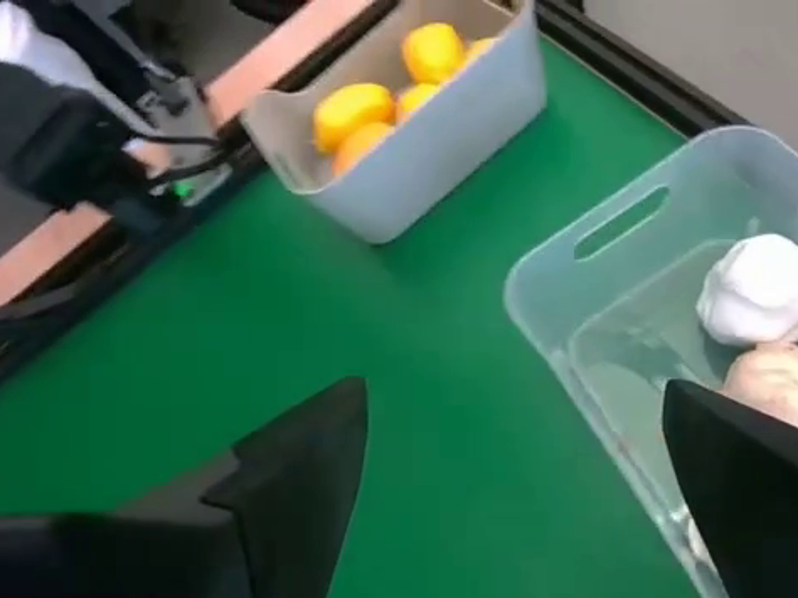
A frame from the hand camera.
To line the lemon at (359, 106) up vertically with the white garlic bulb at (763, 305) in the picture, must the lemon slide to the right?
yes
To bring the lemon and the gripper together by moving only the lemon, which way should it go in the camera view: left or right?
right
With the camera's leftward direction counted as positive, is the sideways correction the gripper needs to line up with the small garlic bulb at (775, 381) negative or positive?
negative
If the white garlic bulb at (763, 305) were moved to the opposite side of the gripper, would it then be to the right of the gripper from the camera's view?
no
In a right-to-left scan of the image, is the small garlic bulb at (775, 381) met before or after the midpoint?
before
